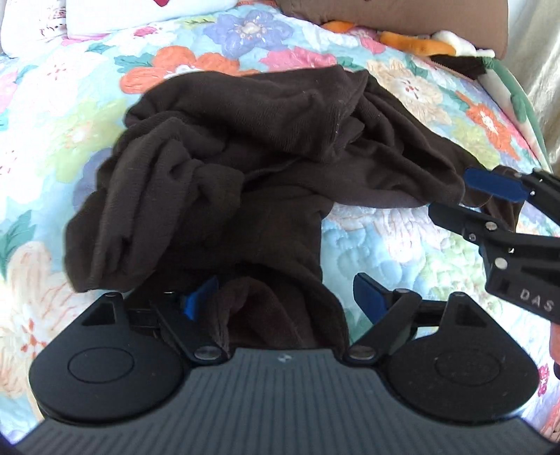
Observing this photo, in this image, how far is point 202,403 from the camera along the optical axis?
42mm

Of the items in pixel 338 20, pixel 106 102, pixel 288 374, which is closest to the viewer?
pixel 288 374

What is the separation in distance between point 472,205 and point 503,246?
0.19 metres

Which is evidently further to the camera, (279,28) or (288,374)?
(279,28)

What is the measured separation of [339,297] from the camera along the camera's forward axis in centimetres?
17.6

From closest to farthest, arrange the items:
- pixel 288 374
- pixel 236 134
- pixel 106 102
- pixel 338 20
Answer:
pixel 288 374
pixel 236 134
pixel 106 102
pixel 338 20

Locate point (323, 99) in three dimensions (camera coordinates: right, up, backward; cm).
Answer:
(2.7, 7.8, -16.1)

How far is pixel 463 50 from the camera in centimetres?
41.5

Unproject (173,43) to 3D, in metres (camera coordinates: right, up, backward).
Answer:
(-0.159, 0.252, -0.295)

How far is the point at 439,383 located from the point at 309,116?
0.15 meters

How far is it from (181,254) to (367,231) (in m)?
0.14

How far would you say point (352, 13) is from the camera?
377mm

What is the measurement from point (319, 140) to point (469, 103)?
490 millimetres

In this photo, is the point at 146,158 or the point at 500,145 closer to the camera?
the point at 146,158

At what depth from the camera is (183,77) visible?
0.16 m

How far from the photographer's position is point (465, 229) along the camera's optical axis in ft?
0.41

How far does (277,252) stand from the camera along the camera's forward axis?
14.4 cm

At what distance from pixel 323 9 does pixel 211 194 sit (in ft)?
1.51

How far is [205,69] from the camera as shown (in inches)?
10.86

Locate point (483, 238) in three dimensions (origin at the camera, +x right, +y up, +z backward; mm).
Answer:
(106, -12, -108)

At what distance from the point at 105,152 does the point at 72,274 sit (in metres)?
0.15

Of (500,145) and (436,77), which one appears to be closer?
(500,145)

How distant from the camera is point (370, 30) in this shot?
1.424 feet
